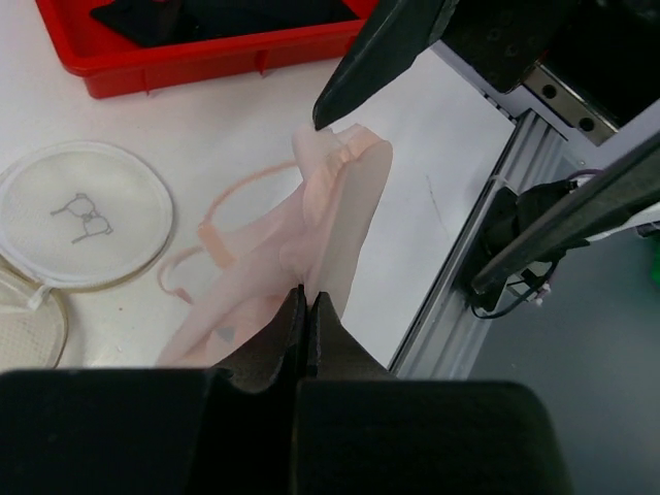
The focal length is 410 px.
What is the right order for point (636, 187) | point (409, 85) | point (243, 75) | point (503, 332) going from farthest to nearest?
point (409, 85)
point (503, 332)
point (243, 75)
point (636, 187)

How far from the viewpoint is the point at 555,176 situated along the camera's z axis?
69.0cm

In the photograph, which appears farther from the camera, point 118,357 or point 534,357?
point 534,357

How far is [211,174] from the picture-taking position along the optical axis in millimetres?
477

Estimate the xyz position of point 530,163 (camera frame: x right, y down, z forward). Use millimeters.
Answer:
(341, -146, 676)

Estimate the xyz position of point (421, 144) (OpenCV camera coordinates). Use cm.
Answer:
(13.9, -15.8, 60.3)

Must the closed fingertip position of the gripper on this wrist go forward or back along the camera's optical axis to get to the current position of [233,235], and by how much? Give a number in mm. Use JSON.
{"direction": "forward", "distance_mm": 308}

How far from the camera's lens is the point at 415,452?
2.9cm

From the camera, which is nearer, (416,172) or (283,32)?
(283,32)

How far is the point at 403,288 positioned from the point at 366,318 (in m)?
0.069

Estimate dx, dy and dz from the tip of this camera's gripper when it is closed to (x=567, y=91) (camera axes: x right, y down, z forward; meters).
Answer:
(0.101, -0.081, 0.010)

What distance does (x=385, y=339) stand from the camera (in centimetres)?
50.1

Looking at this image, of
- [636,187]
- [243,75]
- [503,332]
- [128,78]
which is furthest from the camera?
[503,332]

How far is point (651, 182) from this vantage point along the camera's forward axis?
11.0 centimetres

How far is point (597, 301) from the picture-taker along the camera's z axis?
64.7 cm

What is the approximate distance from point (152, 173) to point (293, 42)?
8.93 inches

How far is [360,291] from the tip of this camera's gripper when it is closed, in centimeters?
35.9

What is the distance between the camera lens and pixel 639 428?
0.609 m

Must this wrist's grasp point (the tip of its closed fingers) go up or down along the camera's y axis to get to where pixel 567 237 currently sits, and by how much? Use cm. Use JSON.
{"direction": "up", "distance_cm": 2.1}

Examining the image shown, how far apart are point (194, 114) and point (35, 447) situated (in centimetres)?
51.2

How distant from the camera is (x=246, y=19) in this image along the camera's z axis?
478mm

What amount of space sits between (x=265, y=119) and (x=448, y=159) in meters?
0.282

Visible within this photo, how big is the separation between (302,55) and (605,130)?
1.511 ft

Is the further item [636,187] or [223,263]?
[223,263]

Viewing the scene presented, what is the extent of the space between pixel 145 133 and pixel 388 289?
1.135 feet

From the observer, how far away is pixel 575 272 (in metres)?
0.647

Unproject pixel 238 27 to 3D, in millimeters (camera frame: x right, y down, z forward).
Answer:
(-105, -260, 468)
